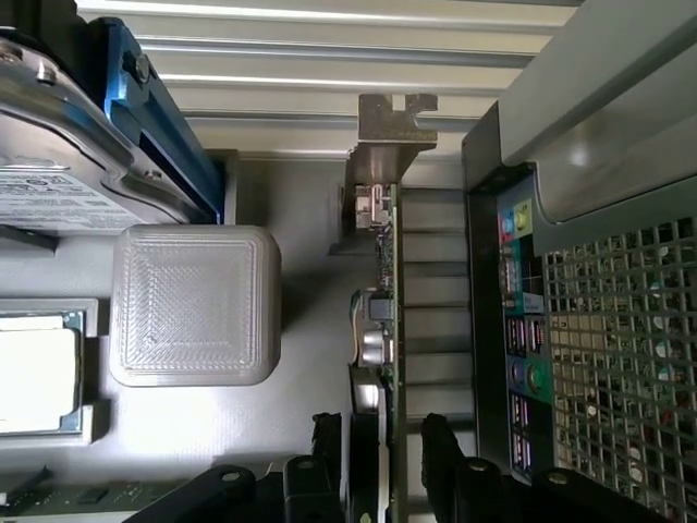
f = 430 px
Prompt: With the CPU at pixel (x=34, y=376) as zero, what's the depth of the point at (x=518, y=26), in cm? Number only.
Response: 5.6

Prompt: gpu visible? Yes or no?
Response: Yes.

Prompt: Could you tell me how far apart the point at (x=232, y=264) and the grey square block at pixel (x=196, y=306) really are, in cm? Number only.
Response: 1.0

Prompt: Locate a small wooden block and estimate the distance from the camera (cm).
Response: Small wooden block not visible.

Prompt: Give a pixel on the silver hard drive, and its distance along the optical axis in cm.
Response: (x=60, y=163), 10.8 centimeters

